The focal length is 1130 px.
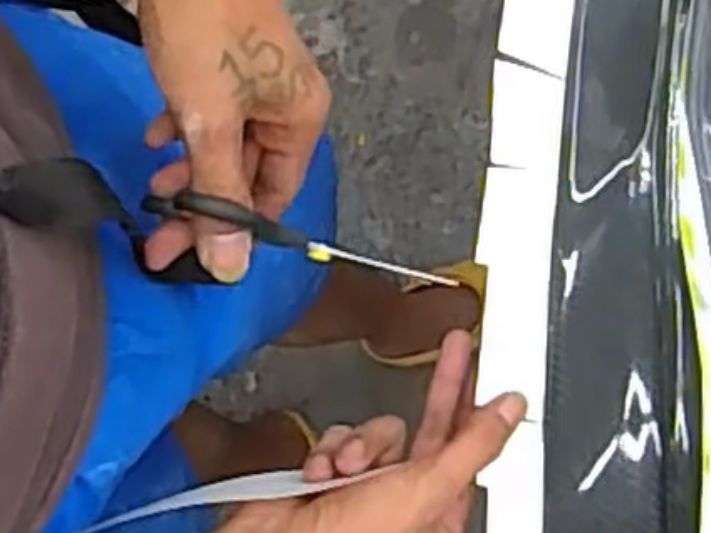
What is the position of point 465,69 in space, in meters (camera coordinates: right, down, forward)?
(0.140, -0.252, 1.427)

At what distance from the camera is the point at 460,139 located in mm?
1410

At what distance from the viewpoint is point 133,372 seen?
0.541 m

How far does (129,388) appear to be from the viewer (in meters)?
0.542

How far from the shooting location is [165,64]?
0.427 m

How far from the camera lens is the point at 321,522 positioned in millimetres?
476

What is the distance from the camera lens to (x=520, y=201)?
57.1cm

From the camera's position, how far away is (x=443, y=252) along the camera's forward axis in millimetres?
1366

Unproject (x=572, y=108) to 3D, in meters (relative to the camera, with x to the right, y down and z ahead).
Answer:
(0.118, -0.086, 0.600)

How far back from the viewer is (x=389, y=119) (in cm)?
142.7

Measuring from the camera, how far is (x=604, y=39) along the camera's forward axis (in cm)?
60.4

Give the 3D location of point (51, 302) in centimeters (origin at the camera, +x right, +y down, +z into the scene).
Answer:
(-10.0, 1.1, 40.3)
